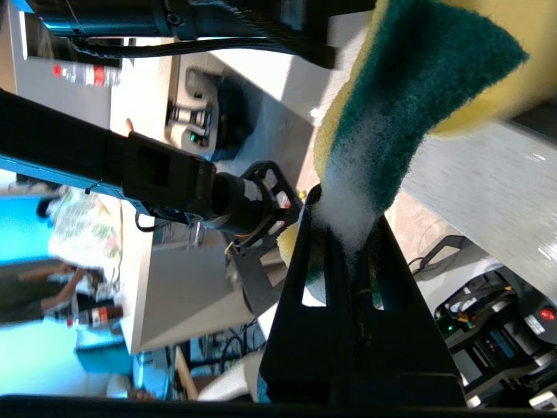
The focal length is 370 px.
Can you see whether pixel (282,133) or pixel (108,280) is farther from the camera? pixel (282,133)
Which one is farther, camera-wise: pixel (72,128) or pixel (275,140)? pixel (275,140)
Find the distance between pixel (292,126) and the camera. 6.6 feet
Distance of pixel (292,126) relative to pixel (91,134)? 5.5 feet
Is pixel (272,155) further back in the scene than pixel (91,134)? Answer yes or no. yes
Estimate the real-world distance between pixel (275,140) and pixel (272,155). 0.3 feet
